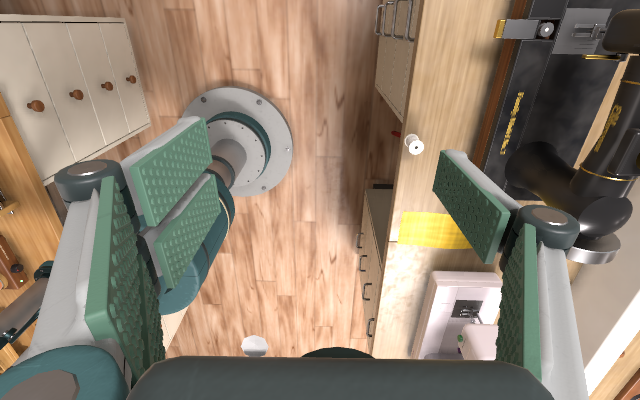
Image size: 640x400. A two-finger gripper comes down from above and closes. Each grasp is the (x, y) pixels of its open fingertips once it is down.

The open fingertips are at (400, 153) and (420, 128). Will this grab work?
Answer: Yes

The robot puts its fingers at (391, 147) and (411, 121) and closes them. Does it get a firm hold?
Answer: No

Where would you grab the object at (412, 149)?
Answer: [[403, 149], [423, 135]]

